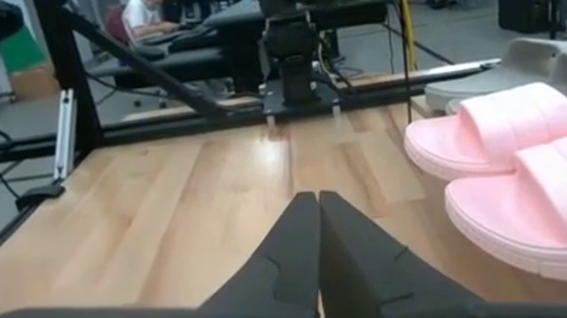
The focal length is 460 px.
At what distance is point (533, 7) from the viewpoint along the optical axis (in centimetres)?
416.0

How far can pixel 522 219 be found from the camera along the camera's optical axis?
0.308 meters

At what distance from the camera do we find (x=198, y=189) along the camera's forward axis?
1.897 feet

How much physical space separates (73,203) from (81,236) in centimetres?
9.9

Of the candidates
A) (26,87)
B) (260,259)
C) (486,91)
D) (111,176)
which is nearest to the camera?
(260,259)

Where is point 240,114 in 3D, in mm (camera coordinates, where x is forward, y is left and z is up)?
(766, 71, 76)

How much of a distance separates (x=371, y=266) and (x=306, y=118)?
0.691 m

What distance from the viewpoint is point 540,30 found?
13.845 ft

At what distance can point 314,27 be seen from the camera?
2.318 ft

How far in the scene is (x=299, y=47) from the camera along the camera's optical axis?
71.1 centimetres

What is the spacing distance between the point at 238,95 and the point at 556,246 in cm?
72.9

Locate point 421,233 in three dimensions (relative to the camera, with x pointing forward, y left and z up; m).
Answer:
(0.423, -0.124, -0.067)

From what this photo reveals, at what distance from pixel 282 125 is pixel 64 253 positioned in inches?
14.87

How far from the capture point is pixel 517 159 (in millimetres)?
336

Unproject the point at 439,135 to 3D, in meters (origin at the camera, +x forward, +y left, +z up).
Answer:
(0.405, -0.137, 0.021)

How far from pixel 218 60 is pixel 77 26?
422 mm

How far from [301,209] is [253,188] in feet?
1.525

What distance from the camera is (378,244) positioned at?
7.8cm

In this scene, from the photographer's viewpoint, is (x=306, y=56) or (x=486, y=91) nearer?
(x=486, y=91)

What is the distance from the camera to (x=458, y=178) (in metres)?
0.364

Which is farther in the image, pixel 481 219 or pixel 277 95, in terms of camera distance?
pixel 277 95

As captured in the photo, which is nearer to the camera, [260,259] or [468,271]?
[260,259]

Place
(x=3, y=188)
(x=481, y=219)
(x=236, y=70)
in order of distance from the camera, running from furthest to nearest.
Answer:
1. (x=236, y=70)
2. (x=3, y=188)
3. (x=481, y=219)
